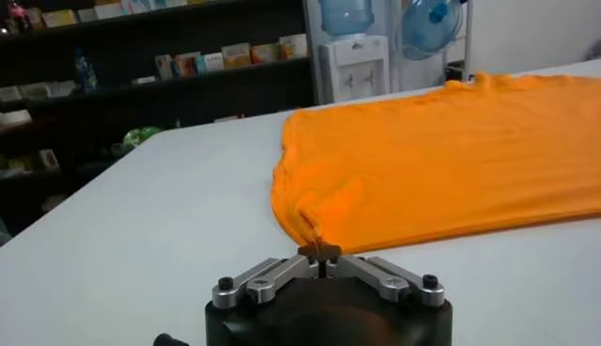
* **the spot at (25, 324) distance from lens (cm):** 20.9
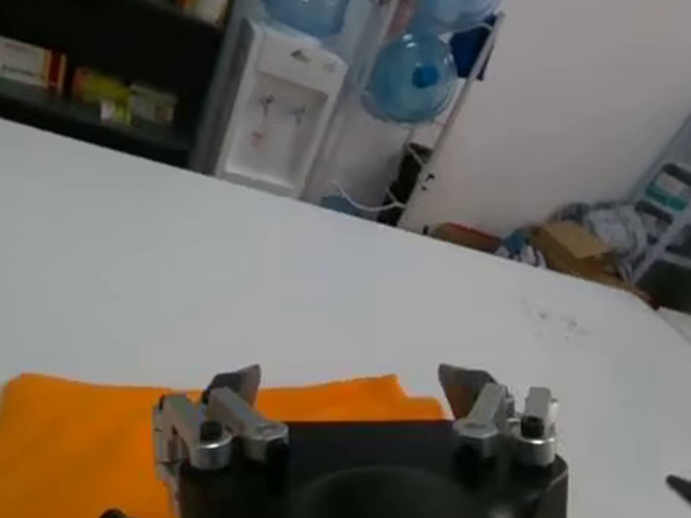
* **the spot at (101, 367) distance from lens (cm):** 30.1
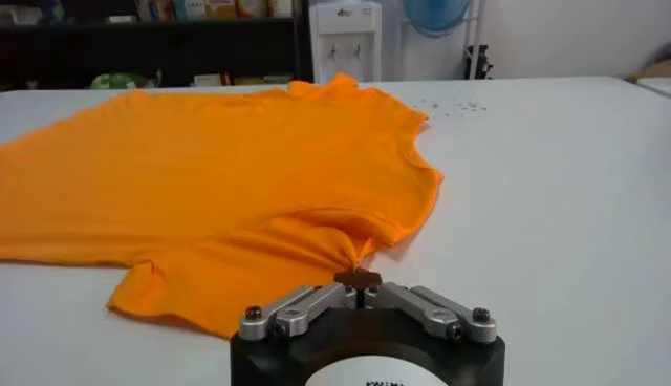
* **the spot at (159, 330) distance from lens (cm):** 19.8
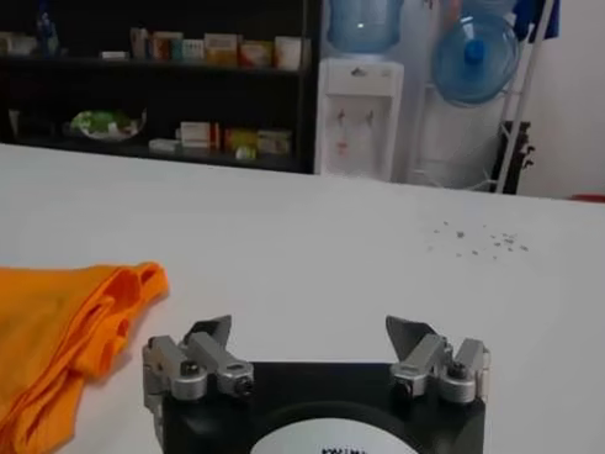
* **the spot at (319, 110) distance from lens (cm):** 149.2
